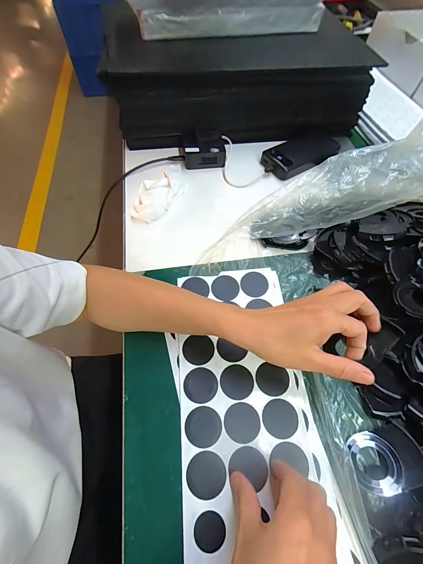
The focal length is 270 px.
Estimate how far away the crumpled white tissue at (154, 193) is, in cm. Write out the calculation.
Opposite edges: (180, 164), (136, 220)
True size ≈ 12.6 cm
Size in pixels = √((180 - 136)² + (220 - 164)²) = 71 px
Depth = focal length · true size / size in pixels = 270 · 12.6 / 71 = 47.9 cm
